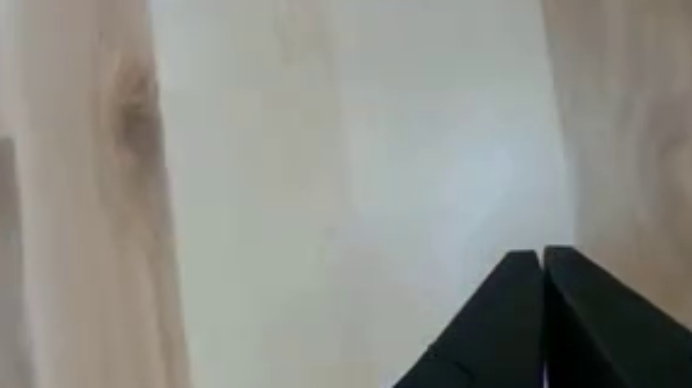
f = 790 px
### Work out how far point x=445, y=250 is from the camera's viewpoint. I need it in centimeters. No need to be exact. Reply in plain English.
Point x=445, y=250 sits 15 cm from the camera.

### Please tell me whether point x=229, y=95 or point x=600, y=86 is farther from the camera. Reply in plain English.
Out of point x=229, y=95 and point x=600, y=86, the one further from the camera is point x=229, y=95.

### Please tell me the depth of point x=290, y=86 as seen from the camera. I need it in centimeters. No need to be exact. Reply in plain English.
Relative to the camera, point x=290, y=86 sits at a depth of 16 cm.

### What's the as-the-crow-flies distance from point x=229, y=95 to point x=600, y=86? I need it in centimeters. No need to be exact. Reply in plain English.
Straight-line distance, point x=229, y=95 to point x=600, y=86: 8 cm.

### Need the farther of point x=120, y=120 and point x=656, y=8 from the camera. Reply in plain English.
Comparing how far point x=120, y=120 and point x=656, y=8 are from the camera, the farther is point x=120, y=120.

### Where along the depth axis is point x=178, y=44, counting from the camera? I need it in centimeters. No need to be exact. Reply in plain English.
Along the camera's viewing axis, point x=178, y=44 is 18 cm out.

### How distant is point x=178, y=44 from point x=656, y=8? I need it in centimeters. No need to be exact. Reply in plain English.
The 3D distance between point x=656, y=8 and point x=178, y=44 comes to 10 cm.

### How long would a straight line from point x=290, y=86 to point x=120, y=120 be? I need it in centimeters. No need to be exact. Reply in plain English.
The distance from point x=290, y=86 to point x=120, y=120 is 4 cm.

